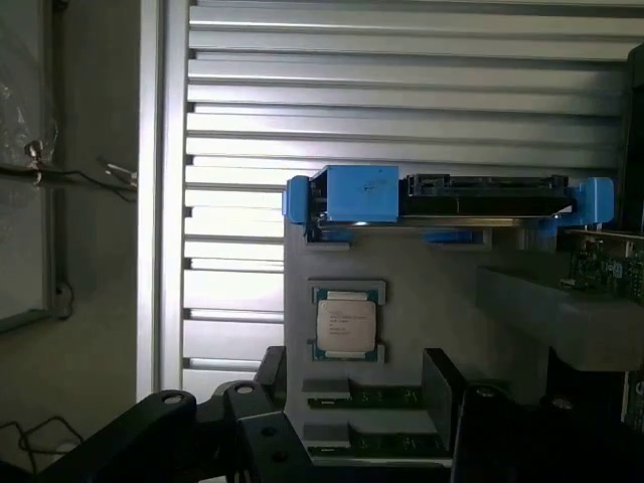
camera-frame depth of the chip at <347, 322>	11.2 inches
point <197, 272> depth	12.1 inches
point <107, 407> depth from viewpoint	45.6 inches
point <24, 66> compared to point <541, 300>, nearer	Point <541, 300>
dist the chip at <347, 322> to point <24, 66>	45.3 inches
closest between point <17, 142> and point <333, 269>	Point <333, 269>
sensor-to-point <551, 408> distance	3.7 inches
